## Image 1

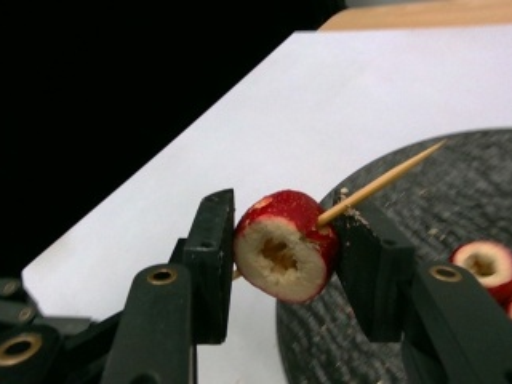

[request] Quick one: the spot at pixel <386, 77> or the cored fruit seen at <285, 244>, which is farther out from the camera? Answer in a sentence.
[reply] The spot at pixel <386, 77> is farther.
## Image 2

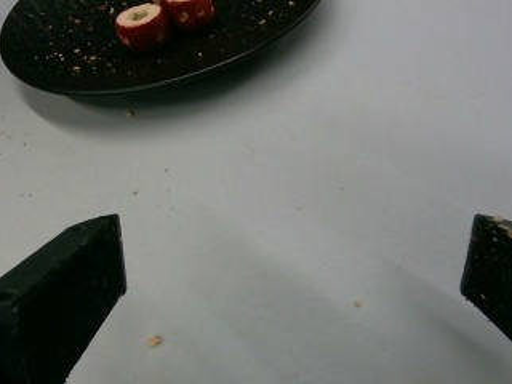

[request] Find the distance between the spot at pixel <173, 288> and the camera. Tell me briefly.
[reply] 12.8 cm from the camera.
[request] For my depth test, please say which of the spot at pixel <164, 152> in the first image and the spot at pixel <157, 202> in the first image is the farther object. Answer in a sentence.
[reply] The spot at pixel <164, 152> in the first image, it's more distant.
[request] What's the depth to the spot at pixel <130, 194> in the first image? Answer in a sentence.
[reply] I'd say 45.1 cm.
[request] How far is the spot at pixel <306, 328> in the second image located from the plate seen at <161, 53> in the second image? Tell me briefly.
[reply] Roughly 16.5 cm in a straight line.
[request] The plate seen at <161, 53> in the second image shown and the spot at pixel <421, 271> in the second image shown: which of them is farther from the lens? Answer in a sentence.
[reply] The plate seen at <161, 53> in the second image shown sits farther back.
